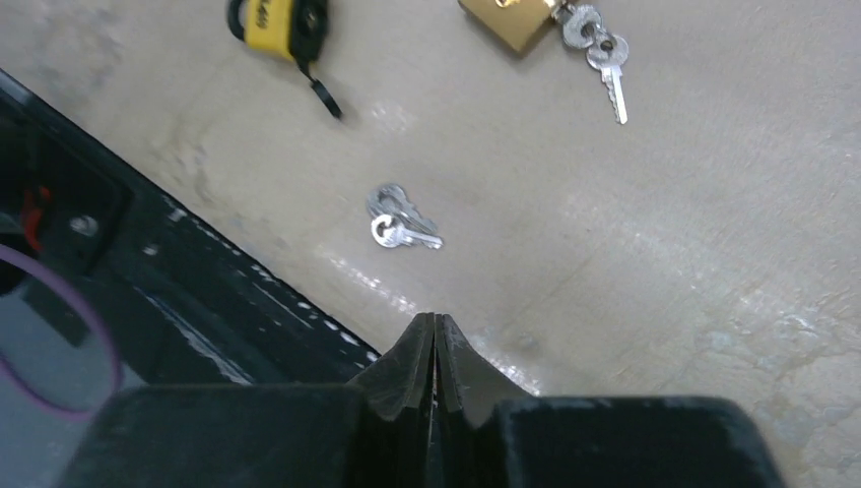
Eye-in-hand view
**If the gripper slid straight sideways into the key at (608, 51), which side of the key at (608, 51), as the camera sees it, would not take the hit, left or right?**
right

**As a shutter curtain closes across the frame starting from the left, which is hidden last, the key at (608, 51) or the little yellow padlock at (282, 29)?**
the key

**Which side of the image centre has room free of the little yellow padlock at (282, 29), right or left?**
right

